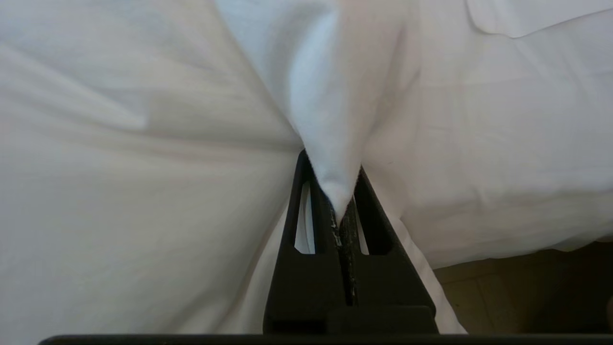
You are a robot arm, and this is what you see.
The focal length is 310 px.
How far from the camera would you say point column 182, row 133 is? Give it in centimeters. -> 13.5 centimeters, roughly.
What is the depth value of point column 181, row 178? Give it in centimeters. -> 13.2 centimeters from the camera.
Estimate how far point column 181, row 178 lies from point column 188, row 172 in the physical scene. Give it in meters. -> They're about 0.004 meters apart.
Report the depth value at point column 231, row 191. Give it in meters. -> The camera is 0.133 meters from point column 231, row 191.
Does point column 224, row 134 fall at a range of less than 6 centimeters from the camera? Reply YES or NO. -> NO.
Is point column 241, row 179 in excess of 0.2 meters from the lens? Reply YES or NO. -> NO.
